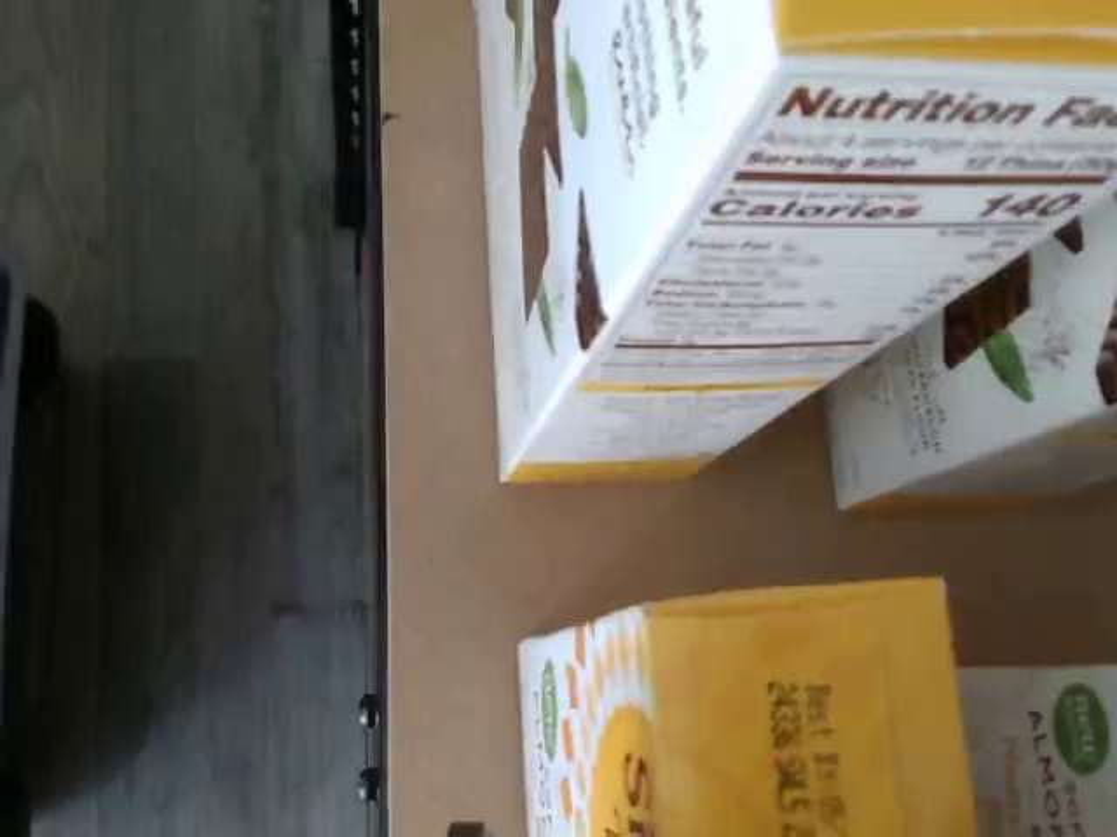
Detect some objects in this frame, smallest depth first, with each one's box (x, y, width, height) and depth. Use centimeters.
1. yellow and white box: [475, 0, 642, 481], 11.8 cm
2. yellow and white box: [518, 579, 458, 258], 13.7 cm
3. yellow and white box: [827, 197, 290, 310], 21.2 cm
4. yellow and white box: [960, 666, 157, 171], 23.9 cm

